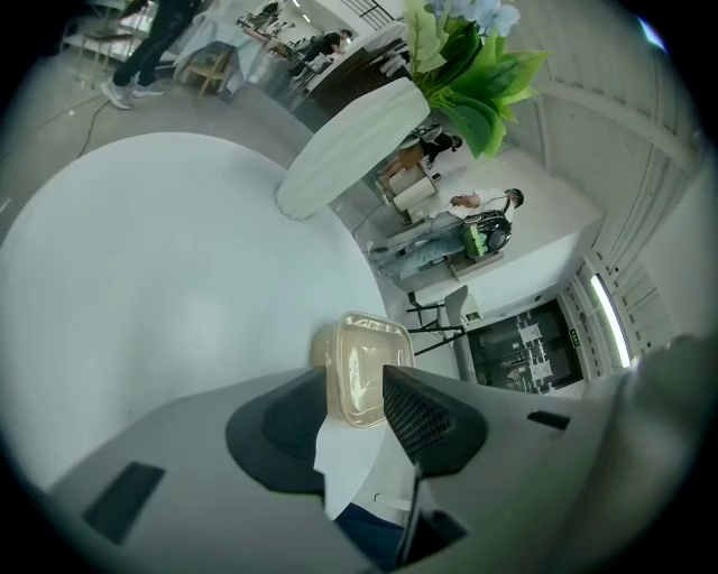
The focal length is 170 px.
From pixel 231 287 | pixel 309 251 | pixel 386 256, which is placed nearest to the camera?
pixel 231 287

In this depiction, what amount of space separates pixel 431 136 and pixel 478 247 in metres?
2.253

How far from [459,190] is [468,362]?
378.5cm

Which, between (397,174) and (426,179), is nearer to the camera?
(426,179)

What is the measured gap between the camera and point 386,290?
6.415ft

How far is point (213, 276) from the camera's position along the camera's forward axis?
127mm

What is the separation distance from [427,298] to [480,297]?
99.3cm

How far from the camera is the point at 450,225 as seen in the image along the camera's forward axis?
138.3 cm

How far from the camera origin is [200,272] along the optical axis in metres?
0.119

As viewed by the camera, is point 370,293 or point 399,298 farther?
point 399,298

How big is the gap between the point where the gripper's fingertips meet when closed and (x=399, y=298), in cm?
210.0

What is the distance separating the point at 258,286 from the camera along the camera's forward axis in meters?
0.158

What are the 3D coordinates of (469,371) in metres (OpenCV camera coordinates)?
(2.681, 2.063, 3.412)

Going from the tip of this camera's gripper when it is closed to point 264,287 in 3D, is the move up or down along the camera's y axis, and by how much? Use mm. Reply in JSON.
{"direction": "up", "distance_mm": 52}

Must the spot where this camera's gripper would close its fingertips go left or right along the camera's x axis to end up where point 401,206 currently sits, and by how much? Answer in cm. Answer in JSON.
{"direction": "right", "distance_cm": 74.3}

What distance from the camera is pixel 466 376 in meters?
3.372

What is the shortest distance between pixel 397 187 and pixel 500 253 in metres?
2.253

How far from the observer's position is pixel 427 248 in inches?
61.85

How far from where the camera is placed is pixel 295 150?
1490 mm

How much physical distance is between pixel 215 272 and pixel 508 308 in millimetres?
4722

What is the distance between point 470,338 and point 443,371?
1.936 metres

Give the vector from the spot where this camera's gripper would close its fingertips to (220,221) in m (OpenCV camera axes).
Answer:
(-0.151, -0.121, 0.034)

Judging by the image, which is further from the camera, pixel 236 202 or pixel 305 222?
pixel 305 222

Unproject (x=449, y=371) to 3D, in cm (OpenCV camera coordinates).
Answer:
(181.7, 170.6, 294.0)

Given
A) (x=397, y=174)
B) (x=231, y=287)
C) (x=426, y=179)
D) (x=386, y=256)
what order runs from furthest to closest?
(x=397, y=174), (x=426, y=179), (x=386, y=256), (x=231, y=287)

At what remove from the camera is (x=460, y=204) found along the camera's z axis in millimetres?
1313

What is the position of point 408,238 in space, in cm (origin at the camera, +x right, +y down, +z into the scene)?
(51.8, -48.2, 164.9)
